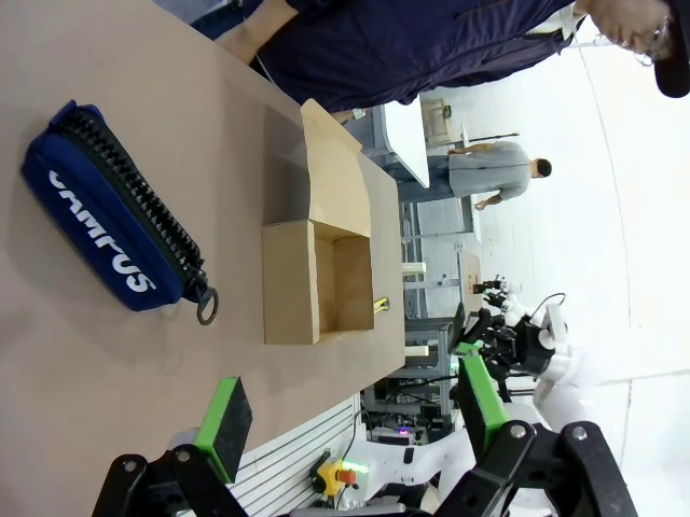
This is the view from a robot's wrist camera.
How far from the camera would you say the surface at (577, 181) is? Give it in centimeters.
361.6 cm.
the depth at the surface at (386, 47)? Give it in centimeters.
60.9 cm.
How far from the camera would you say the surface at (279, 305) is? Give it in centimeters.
57.0 cm.
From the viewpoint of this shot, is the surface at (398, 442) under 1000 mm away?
No.
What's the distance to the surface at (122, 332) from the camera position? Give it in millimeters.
354 mm.
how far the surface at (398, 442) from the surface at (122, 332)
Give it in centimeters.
268.7 cm.
